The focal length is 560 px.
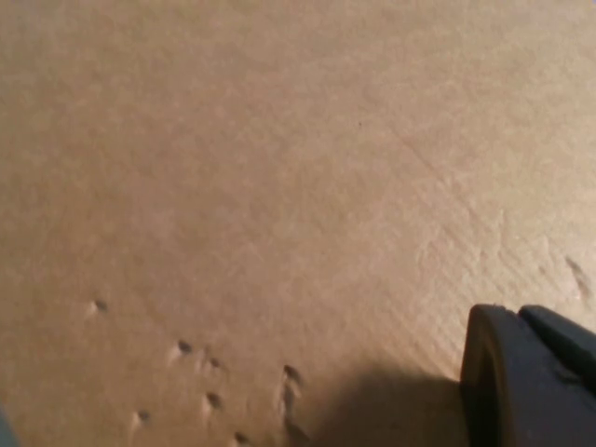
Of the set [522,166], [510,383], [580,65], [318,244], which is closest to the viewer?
[510,383]

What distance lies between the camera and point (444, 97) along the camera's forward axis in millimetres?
155

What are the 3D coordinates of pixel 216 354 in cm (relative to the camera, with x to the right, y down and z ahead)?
(-1.4, 2.1, 9.3)

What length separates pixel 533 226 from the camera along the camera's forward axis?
13.6 centimetres

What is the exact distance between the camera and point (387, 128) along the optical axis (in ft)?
0.458

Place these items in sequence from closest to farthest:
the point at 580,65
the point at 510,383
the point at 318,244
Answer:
the point at 510,383, the point at 318,244, the point at 580,65

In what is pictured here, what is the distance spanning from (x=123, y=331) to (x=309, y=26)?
0.102m

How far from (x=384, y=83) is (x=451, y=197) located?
38mm

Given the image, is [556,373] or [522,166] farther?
[522,166]

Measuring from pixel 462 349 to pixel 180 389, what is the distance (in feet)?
0.179

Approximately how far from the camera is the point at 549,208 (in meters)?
0.142

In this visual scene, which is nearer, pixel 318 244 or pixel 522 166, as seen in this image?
pixel 318 244

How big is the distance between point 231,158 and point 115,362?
0.158ft

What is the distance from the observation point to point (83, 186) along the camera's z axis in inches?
4.06

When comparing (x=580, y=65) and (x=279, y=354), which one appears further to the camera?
(x=580, y=65)

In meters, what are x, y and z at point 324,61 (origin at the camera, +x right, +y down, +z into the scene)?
(0.006, -0.044, 0.148)

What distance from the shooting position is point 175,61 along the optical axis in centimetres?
13.0

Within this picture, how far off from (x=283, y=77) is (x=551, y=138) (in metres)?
0.079

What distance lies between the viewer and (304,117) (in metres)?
0.132

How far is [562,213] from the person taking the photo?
14.2 cm

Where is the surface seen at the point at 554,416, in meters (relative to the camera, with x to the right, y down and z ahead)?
(0.034, 0.025, 0.077)

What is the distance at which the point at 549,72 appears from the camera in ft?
0.598

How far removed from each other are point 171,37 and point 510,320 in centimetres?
9.8
